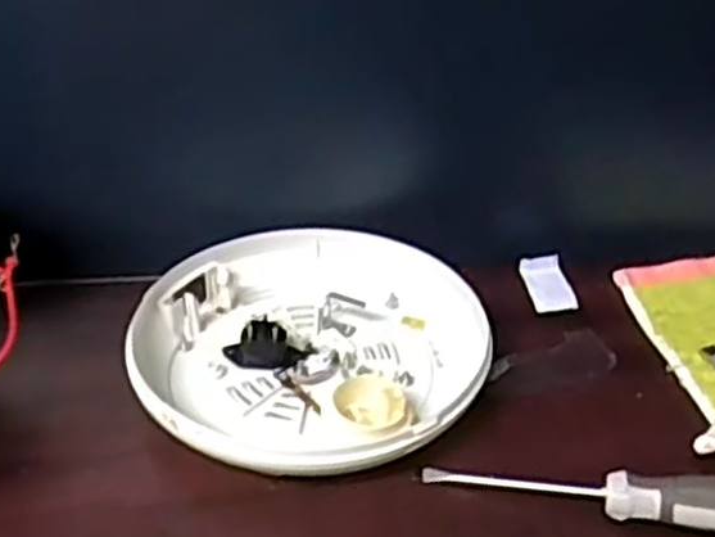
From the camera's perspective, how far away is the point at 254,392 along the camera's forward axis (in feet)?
1.731

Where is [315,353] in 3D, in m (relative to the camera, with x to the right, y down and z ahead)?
(-0.025, 0.051, 0.556)

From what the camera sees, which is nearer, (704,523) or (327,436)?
(704,523)

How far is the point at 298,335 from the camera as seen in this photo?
22.41 inches

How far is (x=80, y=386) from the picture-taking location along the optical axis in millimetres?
551

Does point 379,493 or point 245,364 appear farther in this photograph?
point 245,364

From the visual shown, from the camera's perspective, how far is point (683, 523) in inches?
17.68

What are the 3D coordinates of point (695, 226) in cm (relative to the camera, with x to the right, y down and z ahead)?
(25.7, -3.2, 69.2)

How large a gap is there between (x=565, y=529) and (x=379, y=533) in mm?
93

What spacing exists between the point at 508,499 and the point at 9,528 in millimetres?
248

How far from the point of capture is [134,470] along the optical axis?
1.615 feet

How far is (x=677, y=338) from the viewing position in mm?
590

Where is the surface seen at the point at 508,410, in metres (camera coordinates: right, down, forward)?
(0.089, 0.083, 0.539)

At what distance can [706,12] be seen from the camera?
0.644m

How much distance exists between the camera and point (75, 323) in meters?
0.599

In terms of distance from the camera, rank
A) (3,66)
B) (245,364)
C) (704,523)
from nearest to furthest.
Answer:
(704,523)
(245,364)
(3,66)

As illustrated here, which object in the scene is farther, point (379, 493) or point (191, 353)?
point (191, 353)

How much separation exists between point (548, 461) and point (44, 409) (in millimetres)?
286

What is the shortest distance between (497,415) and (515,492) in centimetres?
6.1

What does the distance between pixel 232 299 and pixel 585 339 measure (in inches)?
9.02

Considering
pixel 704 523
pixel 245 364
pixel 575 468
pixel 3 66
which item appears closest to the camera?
pixel 704 523

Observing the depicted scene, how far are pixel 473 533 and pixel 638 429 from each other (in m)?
0.132

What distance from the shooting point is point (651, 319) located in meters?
0.604
